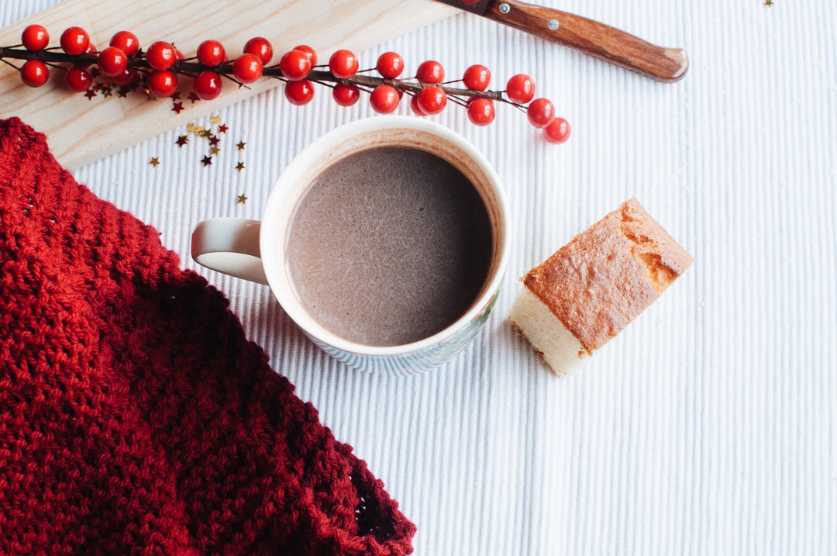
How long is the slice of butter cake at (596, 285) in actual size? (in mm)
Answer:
Looks like 66 mm.
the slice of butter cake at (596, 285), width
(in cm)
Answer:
I'd estimate 3.8 cm.
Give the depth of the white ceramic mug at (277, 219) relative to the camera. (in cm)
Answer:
Maybe 40.7 cm.
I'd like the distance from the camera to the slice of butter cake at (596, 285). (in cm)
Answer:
It's about 42.6 cm away.
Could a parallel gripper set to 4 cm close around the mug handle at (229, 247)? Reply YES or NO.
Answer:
YES
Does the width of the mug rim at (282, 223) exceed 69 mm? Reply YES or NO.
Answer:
YES
